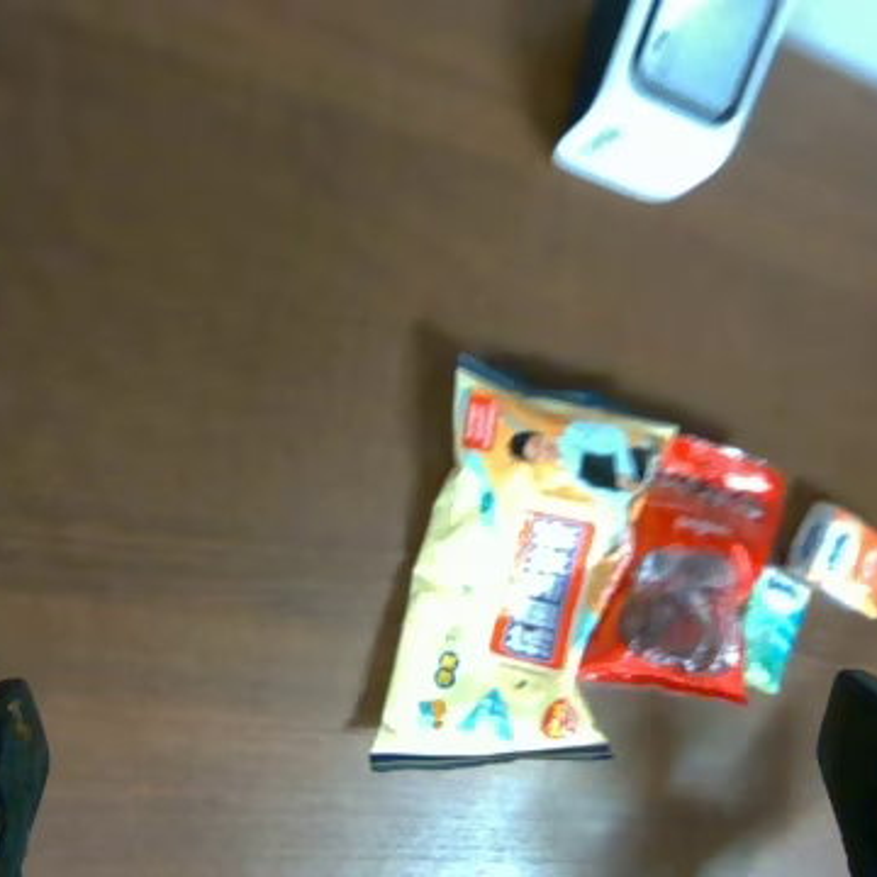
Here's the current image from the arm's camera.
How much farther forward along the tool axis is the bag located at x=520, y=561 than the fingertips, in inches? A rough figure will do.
11 inches more.
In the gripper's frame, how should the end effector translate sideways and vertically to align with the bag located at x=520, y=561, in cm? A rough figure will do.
Shift 5 centimetres to the right and 18 centimetres down.
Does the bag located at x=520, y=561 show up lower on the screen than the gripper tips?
No.
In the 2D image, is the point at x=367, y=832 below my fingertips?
Yes.
